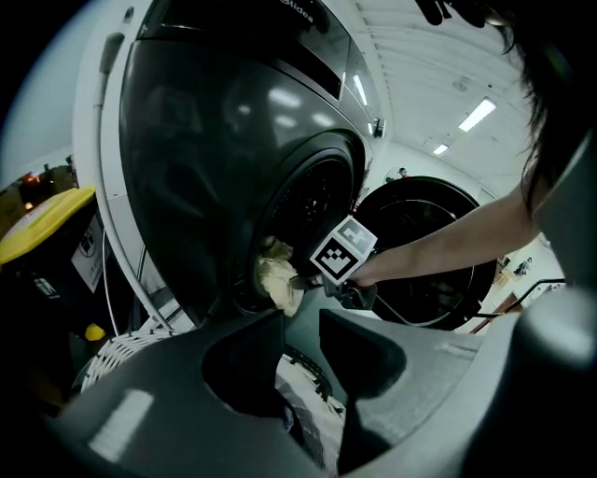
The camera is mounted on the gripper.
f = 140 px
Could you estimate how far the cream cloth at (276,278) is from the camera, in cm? 32.7 cm.
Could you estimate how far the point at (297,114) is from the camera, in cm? 11.0 cm.
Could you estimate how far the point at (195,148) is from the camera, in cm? 7.1 cm.
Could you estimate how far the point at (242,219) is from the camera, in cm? 14.0 cm.
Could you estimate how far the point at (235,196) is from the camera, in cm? 11.8 cm.
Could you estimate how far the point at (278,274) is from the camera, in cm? 33.1 cm.
